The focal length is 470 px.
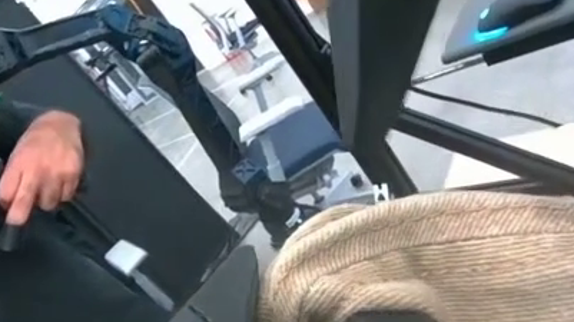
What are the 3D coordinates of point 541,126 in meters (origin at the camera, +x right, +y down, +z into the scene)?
(0.357, -0.047, 0.697)

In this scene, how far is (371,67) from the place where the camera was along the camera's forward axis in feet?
0.387

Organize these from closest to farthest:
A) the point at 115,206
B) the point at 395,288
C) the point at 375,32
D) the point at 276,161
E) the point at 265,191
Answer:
the point at 395,288 < the point at 375,32 < the point at 265,191 < the point at 276,161 < the point at 115,206

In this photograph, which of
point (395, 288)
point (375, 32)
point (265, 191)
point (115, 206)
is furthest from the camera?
point (115, 206)

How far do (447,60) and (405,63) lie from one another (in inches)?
31.66

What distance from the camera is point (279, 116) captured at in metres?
1.680

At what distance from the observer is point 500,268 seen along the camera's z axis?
91mm

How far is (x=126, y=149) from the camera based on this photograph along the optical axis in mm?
2273

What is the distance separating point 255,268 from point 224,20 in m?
5.148

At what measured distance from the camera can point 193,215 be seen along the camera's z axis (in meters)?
2.502

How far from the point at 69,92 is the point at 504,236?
2.341 m

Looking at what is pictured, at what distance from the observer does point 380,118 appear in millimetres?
121

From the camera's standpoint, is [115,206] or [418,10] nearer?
[418,10]

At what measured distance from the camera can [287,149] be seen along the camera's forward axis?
5.977 feet

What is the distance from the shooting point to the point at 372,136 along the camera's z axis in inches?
4.73

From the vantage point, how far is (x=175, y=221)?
2.371m

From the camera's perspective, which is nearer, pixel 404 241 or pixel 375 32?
pixel 404 241

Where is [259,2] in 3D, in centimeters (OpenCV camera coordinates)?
(-3.0, -16.6, 49.4)

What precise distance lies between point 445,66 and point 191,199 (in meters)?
1.876

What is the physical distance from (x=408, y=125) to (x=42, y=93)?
1950 mm

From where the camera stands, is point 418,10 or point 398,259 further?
point 418,10

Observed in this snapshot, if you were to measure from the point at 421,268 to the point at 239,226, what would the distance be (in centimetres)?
275.8

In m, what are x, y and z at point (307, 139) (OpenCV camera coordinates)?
(0.072, -0.081, 1.830)
